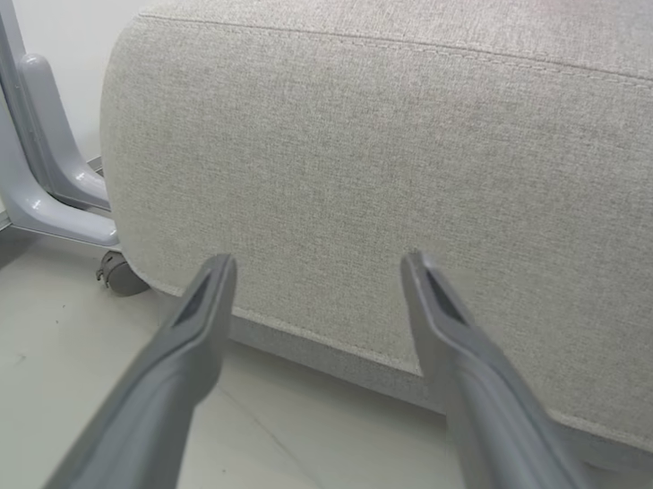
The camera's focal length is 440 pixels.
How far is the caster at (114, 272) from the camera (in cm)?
52.2
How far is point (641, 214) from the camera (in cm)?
21.0
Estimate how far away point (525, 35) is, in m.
0.224
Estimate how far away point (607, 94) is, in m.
0.206
